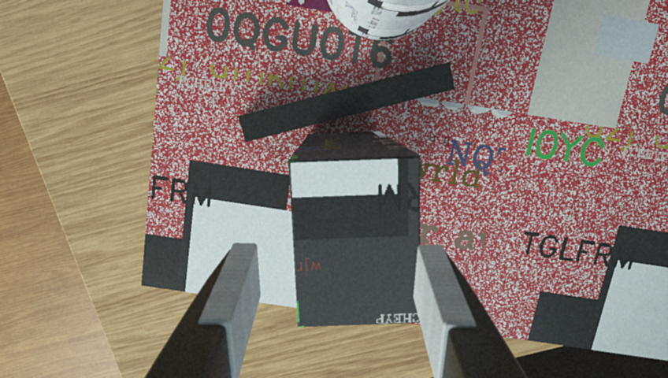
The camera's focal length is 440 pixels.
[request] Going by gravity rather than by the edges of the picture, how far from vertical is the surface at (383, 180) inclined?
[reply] 90 degrees.
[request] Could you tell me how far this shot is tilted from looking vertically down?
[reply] 11 degrees.
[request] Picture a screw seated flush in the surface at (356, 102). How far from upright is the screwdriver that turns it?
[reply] 0 degrees.
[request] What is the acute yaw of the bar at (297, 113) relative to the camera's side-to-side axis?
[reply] 14 degrees.
